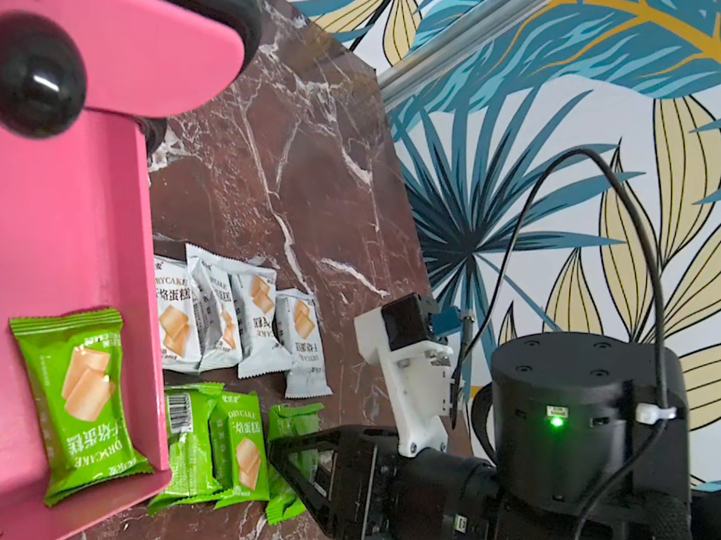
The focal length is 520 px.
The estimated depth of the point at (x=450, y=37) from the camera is 83 centimetres.
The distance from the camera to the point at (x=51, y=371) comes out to 20 centimetres.
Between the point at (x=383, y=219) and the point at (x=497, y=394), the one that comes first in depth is the point at (x=497, y=394).
